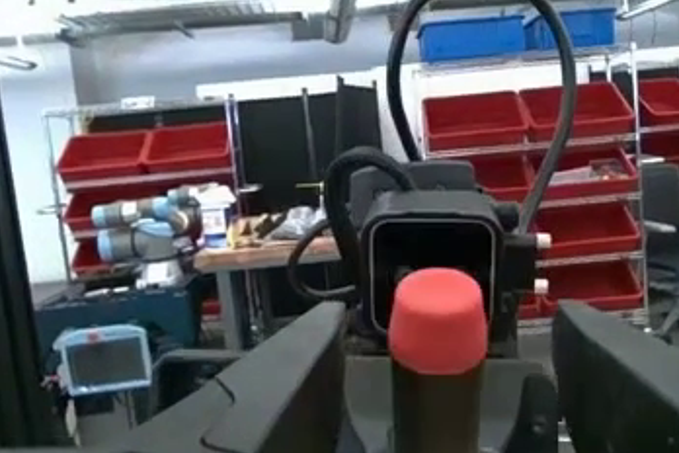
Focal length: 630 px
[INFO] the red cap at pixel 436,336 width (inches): 0.6
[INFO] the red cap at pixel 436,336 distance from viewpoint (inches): 3.9
